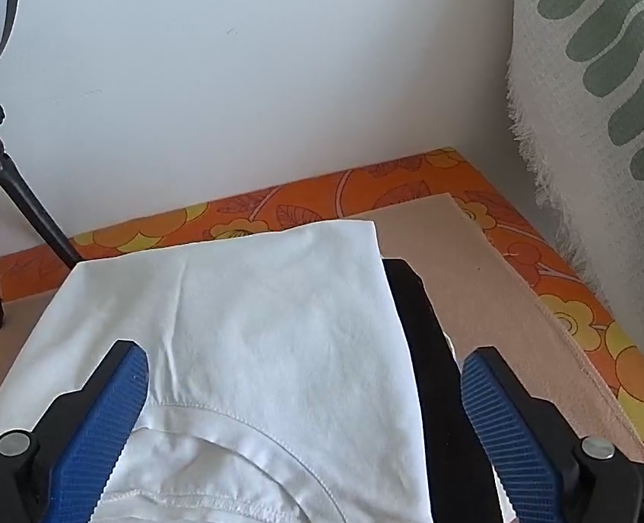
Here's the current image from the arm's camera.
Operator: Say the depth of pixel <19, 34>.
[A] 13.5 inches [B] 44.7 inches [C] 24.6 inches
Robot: A
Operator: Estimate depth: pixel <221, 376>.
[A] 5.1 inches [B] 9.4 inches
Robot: B
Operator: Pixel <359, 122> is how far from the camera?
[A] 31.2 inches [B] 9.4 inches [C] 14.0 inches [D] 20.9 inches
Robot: D
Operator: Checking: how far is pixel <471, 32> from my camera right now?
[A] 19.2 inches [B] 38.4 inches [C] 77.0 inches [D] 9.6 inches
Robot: A
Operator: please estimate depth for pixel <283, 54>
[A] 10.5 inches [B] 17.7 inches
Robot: B
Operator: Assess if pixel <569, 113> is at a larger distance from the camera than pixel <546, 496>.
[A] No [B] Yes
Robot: B
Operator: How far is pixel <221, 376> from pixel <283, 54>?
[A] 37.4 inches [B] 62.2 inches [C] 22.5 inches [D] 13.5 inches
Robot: D
